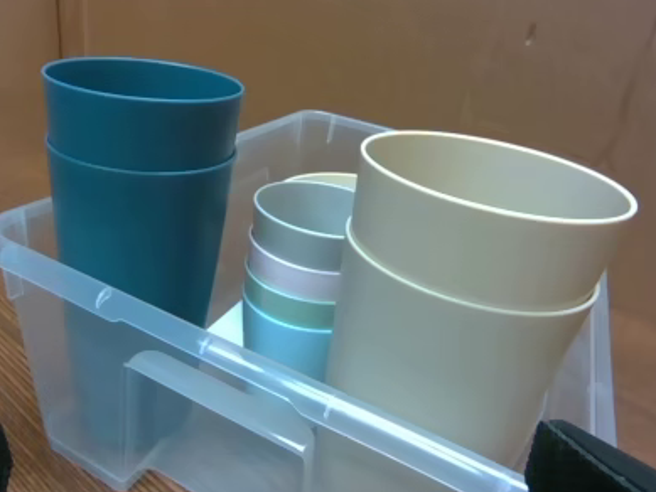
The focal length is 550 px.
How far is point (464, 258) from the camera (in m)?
0.165
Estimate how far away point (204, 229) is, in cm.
25.5
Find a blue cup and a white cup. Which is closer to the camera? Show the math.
Blue cup: pixel (144, 113), depth ≈ 21.3 cm
White cup: pixel (489, 219), depth ≈ 15.7 cm
Depths: 15.7 < 21.3
Answer: white cup
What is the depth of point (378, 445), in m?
0.179
